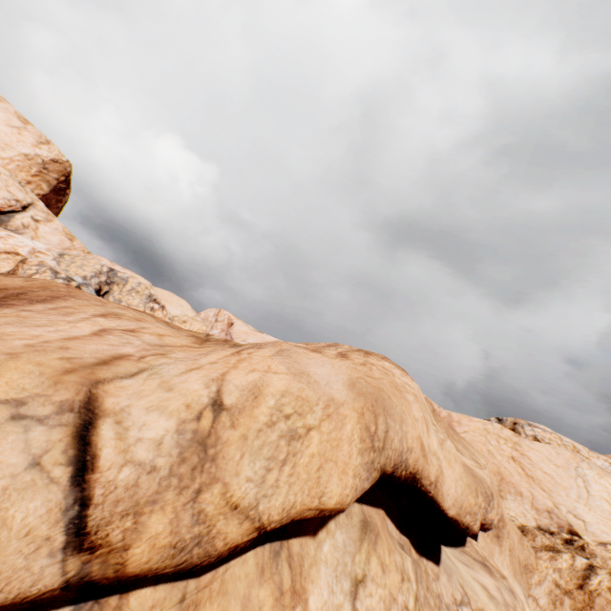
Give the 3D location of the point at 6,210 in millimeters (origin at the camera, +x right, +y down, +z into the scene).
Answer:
(-29299, -9299, 29906)

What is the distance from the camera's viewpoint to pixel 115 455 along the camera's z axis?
330cm

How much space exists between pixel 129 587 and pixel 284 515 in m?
1.76

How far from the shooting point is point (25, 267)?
27906 millimetres

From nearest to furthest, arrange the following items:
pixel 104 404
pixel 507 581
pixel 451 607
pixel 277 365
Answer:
pixel 104 404, pixel 277 365, pixel 451 607, pixel 507 581

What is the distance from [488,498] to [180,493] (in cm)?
717

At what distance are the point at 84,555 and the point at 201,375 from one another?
2.44 meters

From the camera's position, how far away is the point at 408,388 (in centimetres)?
699

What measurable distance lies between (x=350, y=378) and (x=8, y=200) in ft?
131

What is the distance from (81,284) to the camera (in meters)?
30.3

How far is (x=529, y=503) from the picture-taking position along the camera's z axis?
69.7 ft

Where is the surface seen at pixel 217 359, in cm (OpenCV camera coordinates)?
(-163, 99, 563)

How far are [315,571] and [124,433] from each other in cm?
331

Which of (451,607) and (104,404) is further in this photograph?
(451,607)

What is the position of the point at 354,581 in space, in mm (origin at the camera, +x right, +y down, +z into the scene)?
(728, 4092, 4523)

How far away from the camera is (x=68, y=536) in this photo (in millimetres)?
2816

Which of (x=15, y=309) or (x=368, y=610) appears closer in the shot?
(x=368, y=610)

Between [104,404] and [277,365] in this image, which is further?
[277,365]

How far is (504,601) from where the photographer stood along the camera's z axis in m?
7.38

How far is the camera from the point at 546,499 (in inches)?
836

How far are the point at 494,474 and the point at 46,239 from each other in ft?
158

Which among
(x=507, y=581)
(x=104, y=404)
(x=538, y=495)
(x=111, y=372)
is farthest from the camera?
(x=538, y=495)

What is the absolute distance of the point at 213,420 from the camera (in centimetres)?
407
